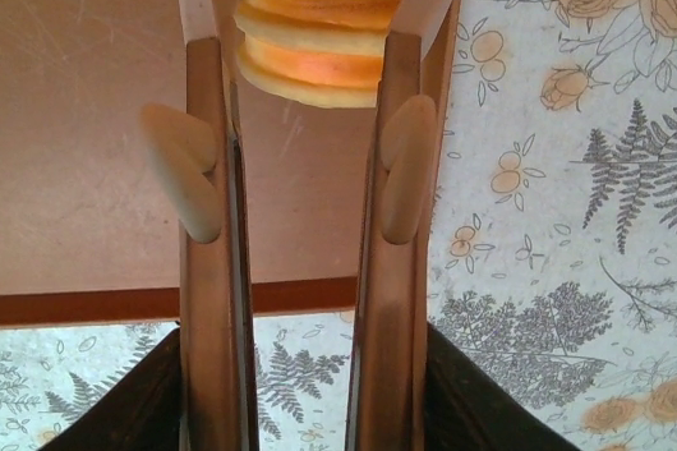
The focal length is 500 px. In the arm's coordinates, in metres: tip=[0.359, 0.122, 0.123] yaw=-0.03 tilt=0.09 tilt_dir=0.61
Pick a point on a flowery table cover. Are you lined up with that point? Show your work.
Flowery table cover: pixel (570, 127)
Spot straight below the gripper: (278, 151)
Offset right in the picture ~ 0.121 m
Offset up in the picture ~ 0.004 m
Picture right, in the arm's axes = (cos(yaw), sin(yaw)) = (cos(-0.03), sin(-0.03)) = (1.000, -0.030)
Picture up, in the arm's axes = (-sin(yaw), cos(yaw)) = (0.030, 1.000)
Move = offset right * picture right + offset up * picture up = 0.121 * (1.000, -0.030) + 0.004 * (0.030, 1.000) = (0.121, 0.000) m
New position = tip + move = (0.359, 0.122) + (0.121, 0.000) = (0.480, 0.122) m
Length of the move = sqrt(0.121**2 + 0.000**2) = 0.121 m
Lined up (within 0.02 m)? 0.121 >= 0.02, so no
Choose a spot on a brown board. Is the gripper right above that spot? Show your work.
Brown board: pixel (35, 63)
Spot straight below the gripper: (278, 151)
Offset right in the picture ~ -0.085 m
Offset up in the picture ~ 0.037 m
Picture right, in the arm's axes = (cos(yaw), sin(yaw)) = (cos(-0.03), sin(-0.03)) = (1.000, -0.030)
Picture up, in the arm's axes = (-sin(yaw), cos(yaw)) = (0.030, 1.000)
Move = offset right * picture right + offset up * picture up = -0.085 * (1.000, -0.030) + 0.037 * (0.030, 1.000) = (-0.084, 0.040) m
New position = tip + move = (0.359, 0.122) + (-0.084, 0.040) = (0.275, 0.162) m
Length of the move = sqrt((-0.084)**2 + 0.040**2) = 0.093 m
Lined up (within 0.02 m)? 0.093 >= 0.02, so no
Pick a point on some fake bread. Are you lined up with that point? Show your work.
Fake bread: pixel (321, 38)
Spot straight below the gripper: (278, 151)
Offset right in the picture ~ 0.012 m
Offset up in the picture ~ 0.048 m
Picture right, in the arm's axes = (cos(yaw), sin(yaw)) = (cos(-0.03), sin(-0.03)) = (1.000, -0.030)
Picture up, in the arm's axes = (-sin(yaw), cos(yaw)) = (0.030, 1.000)
Move = offset right * picture right + offset up * picture up = 0.012 * (1.000, -0.030) + 0.048 * (0.030, 1.000) = (0.013, 0.048) m
New position = tip + move = (0.359, 0.122) + (0.013, 0.048) = (0.372, 0.170) m
Length of the move = sqrt(0.013**2 + 0.048**2) = 0.050 m
Lined up (within 0.02 m)? 0.050 >= 0.02, so no
